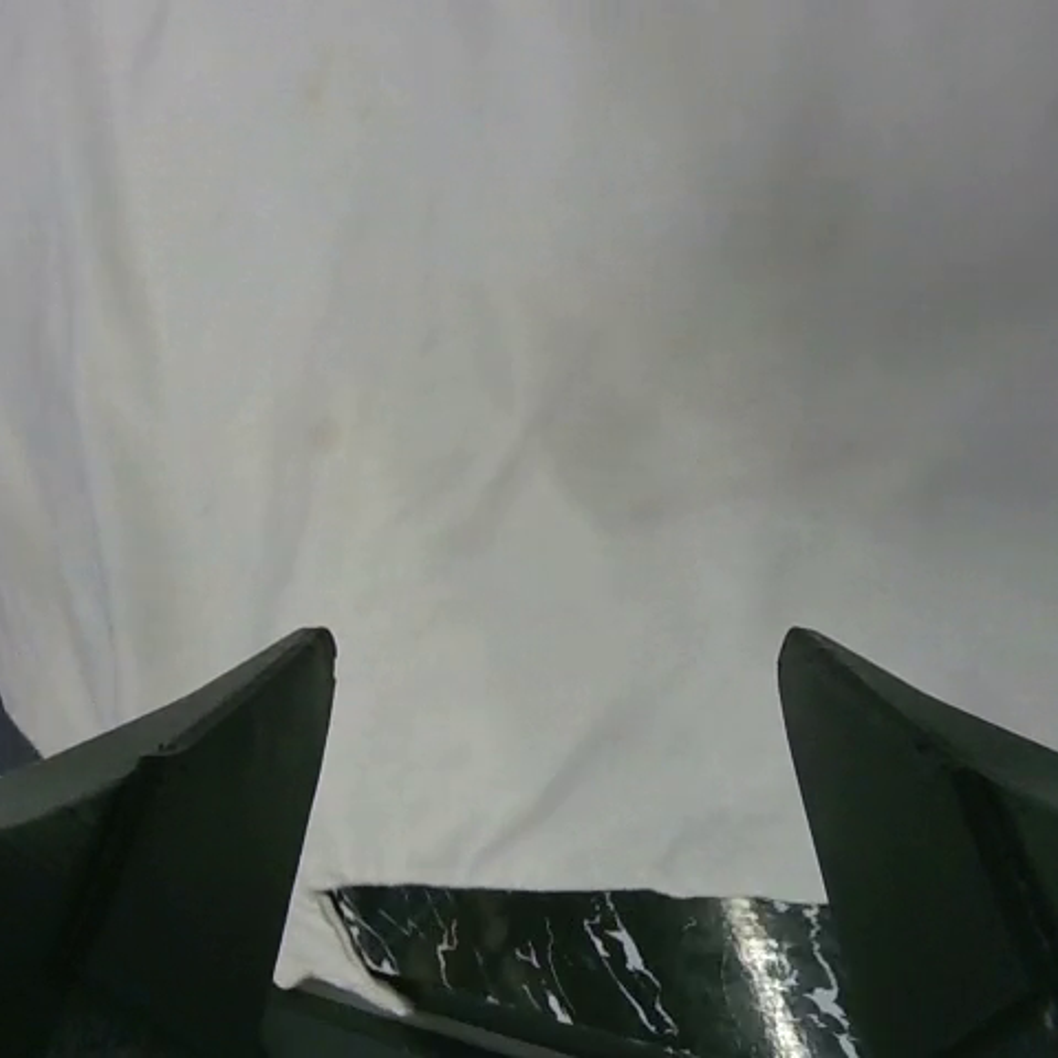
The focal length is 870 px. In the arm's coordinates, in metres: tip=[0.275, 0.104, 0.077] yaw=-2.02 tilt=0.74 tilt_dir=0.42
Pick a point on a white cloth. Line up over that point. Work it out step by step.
White cloth: pixel (558, 351)
Spot straight below the gripper: (720, 527)
Gap right in the image ≈ -0.043 m
Gap up in the image ≈ 0.036 m
Image right, in the arm's axes = (cos(yaw), sin(yaw)) = (cos(-2.02), sin(-2.02)) = (-0.434, -0.901)
Image up, in the arm's axes = (-sin(yaw), cos(yaw)) = (0.901, -0.434)
Move = gap right × image right + gap up × image up = -0.043 × (-0.434, -0.901) + 0.036 × (0.901, -0.434) = (0.051, 0.023) m
Goal = tip + move = (0.275, 0.104) + (0.051, 0.023) = (0.326, 0.127) m
Length of the move = √(0.051² + 0.023²) = 0.056 m
Lined up before the move (within 0.02 m)? 0.056 ≥ 0.02, so no
